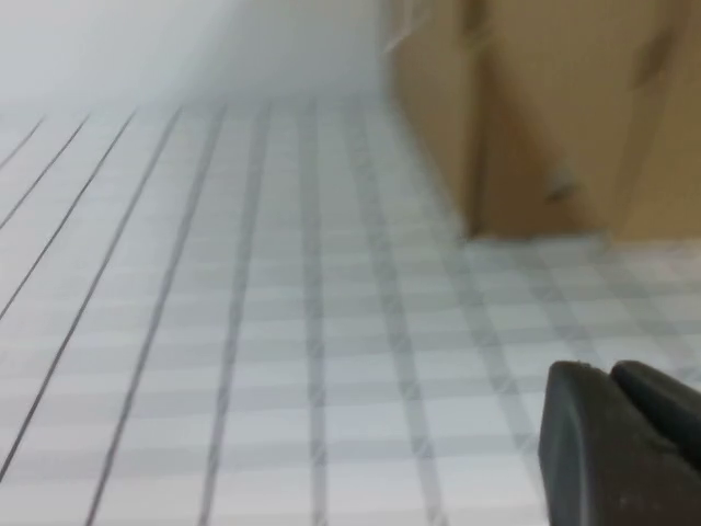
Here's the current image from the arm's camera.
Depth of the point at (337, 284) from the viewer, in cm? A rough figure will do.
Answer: 42cm
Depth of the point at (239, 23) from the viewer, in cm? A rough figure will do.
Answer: 69cm
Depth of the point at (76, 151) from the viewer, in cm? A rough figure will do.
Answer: 64cm
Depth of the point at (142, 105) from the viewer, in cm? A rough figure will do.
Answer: 73cm
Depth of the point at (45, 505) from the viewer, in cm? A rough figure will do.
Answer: 29cm
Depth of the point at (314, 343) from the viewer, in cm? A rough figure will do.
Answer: 37cm
